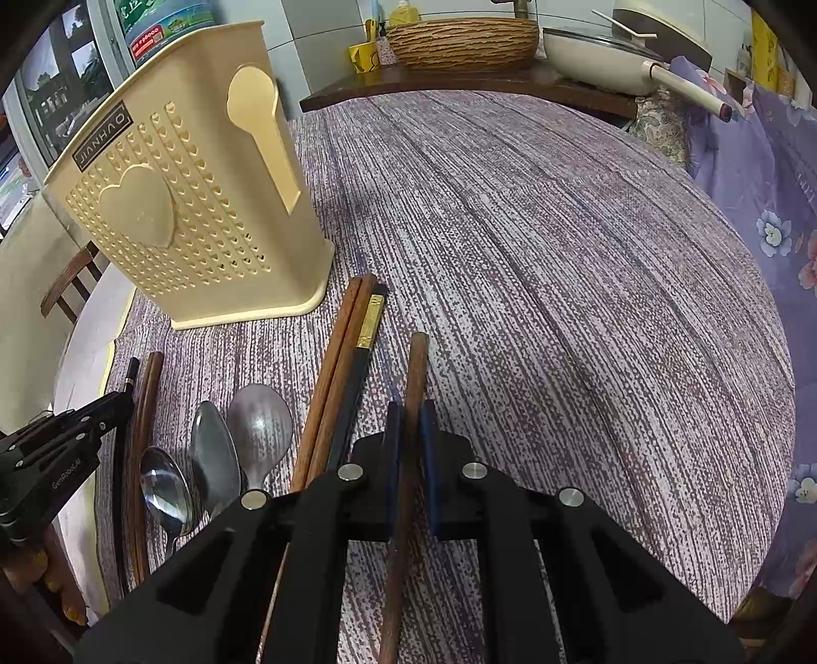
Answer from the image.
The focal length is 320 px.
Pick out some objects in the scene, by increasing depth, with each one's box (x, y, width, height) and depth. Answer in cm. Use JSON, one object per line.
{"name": "metal spoon", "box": [140, 446, 54, 115], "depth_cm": 10.1}
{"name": "metal spoon", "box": [190, 401, 52, 118], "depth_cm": 11.3}
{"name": "metal spoon", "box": [227, 384, 66, 105], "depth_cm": 12.4}
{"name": "black chopstick", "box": [326, 284, 62, 186], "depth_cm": 13.1}

